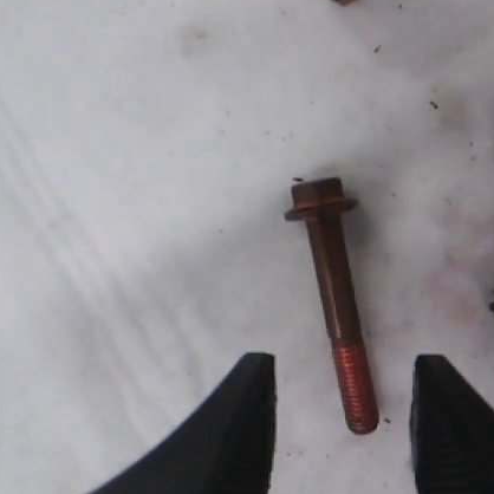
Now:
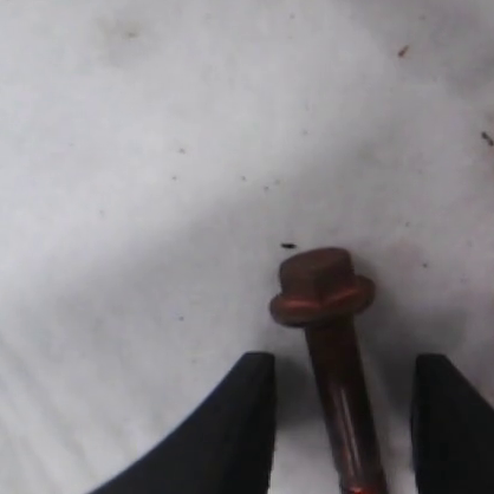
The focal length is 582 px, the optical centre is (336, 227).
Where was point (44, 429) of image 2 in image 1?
[121, 313]
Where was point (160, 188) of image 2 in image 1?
[213, 139]
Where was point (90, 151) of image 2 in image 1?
[168, 113]
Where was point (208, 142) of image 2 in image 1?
[247, 108]
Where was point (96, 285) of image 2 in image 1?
[165, 206]
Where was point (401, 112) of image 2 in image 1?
[376, 89]
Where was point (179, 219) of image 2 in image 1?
[224, 160]
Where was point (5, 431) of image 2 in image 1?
[93, 314]
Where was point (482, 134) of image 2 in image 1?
[430, 102]
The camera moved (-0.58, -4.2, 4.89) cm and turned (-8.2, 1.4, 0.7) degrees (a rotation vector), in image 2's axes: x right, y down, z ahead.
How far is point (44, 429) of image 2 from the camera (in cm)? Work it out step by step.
Match in image 1: (121, 313)
Lens distortion: small
Without the rotation = (121, 313) rotated by (8.2, -1.4, -0.7) degrees = (108, 232)
Shift in y = 232 − 429 = -197 px
Pixels from centre = 232 − 227 = 5 px
Depth = (focal length × move down − pixels from centre × move ahead) ÷ shift = (582 × (-4.2) − 5 × 4.89) ÷ (-197) = (-2444.4 − 24.45) ÷ (-197) = -2468.85 ÷ (-197) = 12.5 cm
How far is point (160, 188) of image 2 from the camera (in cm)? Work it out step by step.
Match in image 1: (213, 139)
Lens distortion: small
Without the rotation = (213, 139) rotated by (8.2, -1.4, -0.7) degrees = (192, 52)
Shift in y = 52 − 188 = -136 px
Pixels from centre = 52 − 227 = -175 px
Depth = (focal length × move down − pixels from centre × move ahead) ÷ shift = (582 × (-4.2) − (-175) × 4.89) ÷ (-136) = (-2444.4 − (-855.75)) ÷ (-136) = -1588.65 ÷ (-136) = 11.7 cm
